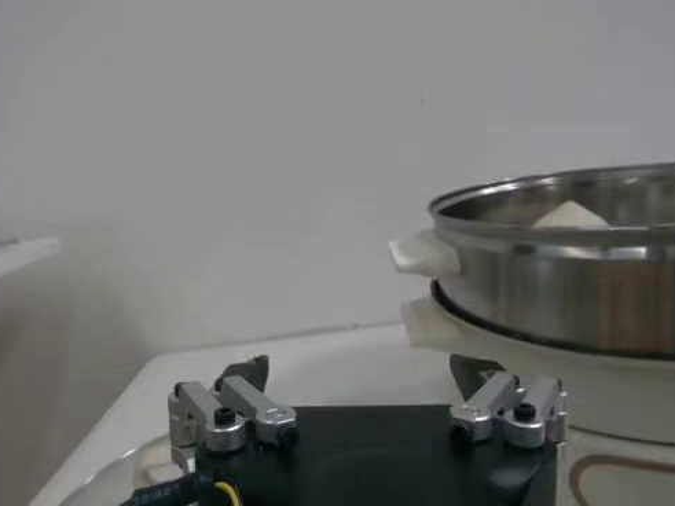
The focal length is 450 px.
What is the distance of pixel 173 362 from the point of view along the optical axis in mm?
676

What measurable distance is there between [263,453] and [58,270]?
65.5 cm

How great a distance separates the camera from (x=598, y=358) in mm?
247

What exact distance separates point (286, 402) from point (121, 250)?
34.7 centimetres

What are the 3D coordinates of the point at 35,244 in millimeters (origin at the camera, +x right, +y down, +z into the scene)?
(-397, -12, 588)

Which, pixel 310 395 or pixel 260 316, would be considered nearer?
pixel 310 395

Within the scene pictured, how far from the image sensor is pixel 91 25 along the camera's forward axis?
1.958 ft

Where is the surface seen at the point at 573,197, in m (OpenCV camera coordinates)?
(0.242, -0.057, 0.461)

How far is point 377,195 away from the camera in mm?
669

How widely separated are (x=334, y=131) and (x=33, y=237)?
18.37 inches

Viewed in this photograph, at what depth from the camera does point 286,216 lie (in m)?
0.670

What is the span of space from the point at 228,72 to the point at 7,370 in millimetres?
582

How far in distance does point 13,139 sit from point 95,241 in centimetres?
17.5

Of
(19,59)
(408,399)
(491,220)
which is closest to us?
(491,220)

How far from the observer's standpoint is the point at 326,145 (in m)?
0.648

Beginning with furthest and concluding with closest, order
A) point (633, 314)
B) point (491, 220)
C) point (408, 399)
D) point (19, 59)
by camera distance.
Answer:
1. point (19, 59)
2. point (408, 399)
3. point (491, 220)
4. point (633, 314)

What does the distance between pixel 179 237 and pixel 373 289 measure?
303 mm

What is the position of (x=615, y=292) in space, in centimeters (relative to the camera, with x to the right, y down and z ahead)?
(14.7, 2.1, 23.7)

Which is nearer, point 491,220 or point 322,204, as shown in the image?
point 491,220

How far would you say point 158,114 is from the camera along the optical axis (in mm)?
627

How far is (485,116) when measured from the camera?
647 mm

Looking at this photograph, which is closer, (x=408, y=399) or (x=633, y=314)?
(x=633, y=314)

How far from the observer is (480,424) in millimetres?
154
